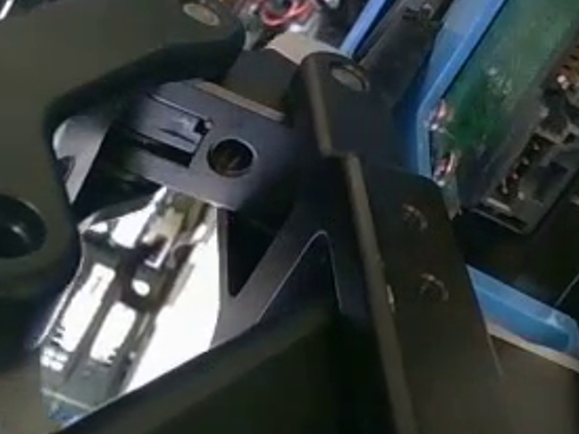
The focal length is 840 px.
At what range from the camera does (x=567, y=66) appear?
4.03 inches

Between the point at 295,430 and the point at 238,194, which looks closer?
the point at 295,430

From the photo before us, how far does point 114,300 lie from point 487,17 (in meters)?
0.407

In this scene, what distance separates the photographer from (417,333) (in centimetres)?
7.8

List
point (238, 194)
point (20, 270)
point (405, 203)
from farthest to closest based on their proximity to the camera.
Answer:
1. point (238, 194)
2. point (405, 203)
3. point (20, 270)

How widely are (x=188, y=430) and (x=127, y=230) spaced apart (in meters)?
0.455

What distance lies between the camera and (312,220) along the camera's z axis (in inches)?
3.86

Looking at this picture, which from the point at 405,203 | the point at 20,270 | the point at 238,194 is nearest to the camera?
the point at 20,270

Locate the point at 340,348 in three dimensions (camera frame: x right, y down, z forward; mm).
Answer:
(5, 12, 82)

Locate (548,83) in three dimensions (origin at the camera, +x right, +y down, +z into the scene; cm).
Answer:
(3.3, -1.7, 10.3)

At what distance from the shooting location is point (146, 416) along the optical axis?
0.231 ft

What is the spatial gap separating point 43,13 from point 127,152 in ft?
0.068

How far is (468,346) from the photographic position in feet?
0.260

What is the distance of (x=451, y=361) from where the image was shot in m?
0.077

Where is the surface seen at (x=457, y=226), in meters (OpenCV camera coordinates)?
(0.023, 0.001, 0.114)

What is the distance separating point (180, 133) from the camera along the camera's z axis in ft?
0.361

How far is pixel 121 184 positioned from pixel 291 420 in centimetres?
4.8

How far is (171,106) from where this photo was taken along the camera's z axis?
0.353 feet

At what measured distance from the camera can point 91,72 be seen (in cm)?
9.3

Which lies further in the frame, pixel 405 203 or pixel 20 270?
pixel 405 203

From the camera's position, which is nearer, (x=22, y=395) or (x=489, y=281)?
(x=22, y=395)

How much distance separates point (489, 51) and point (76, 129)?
0.191 ft

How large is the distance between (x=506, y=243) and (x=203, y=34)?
49 millimetres
